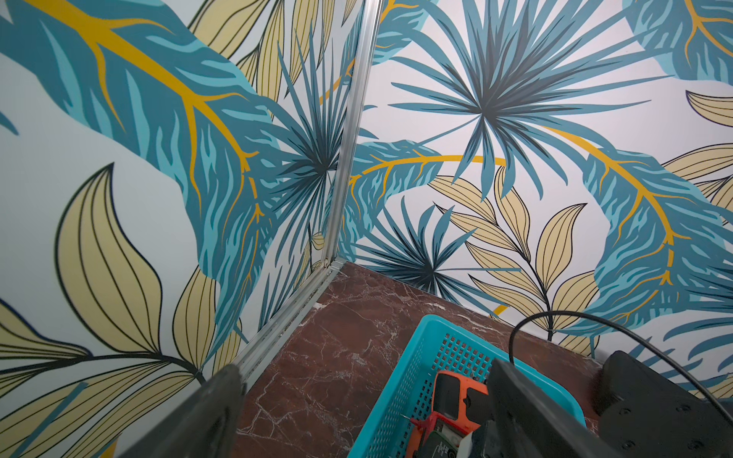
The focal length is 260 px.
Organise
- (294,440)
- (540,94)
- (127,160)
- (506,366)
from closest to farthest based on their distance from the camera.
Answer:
(506,366) < (127,160) < (294,440) < (540,94)

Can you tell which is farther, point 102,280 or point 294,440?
point 294,440

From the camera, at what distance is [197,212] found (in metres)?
0.31

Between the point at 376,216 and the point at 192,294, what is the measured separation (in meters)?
0.49

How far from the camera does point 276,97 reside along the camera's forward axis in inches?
14.77

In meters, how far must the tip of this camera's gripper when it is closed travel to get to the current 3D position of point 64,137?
0.26

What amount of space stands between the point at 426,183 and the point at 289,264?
0.40m

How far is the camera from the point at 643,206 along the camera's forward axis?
0.56 meters

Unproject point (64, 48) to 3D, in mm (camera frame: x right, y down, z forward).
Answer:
(-197, -110, 167)

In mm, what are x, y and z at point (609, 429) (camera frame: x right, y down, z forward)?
(158, 123, 166)

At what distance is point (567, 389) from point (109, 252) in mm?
809

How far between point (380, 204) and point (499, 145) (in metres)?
0.32

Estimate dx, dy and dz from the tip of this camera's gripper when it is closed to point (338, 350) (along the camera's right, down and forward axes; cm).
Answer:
(-5.5, 17.7, 41.5)

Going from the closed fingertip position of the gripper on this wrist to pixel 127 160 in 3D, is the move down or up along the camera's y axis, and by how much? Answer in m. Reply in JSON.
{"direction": "up", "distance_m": 0.105}

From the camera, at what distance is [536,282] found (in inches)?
26.63

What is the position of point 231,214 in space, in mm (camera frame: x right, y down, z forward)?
(-191, -17, 364)

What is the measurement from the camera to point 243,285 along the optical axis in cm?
44.8

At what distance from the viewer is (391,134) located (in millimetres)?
663

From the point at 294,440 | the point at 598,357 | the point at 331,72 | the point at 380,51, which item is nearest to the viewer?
the point at 294,440

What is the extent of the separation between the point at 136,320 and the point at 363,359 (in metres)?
0.36

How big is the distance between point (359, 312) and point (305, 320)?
127 mm

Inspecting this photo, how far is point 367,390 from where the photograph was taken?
453 millimetres

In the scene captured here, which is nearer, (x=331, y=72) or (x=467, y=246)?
(x=331, y=72)

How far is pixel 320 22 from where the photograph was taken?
0.42 metres

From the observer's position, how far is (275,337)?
0.53 m

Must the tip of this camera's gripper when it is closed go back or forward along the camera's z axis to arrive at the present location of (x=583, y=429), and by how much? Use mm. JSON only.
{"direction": "back", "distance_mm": 33}

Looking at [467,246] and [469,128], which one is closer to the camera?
[469,128]
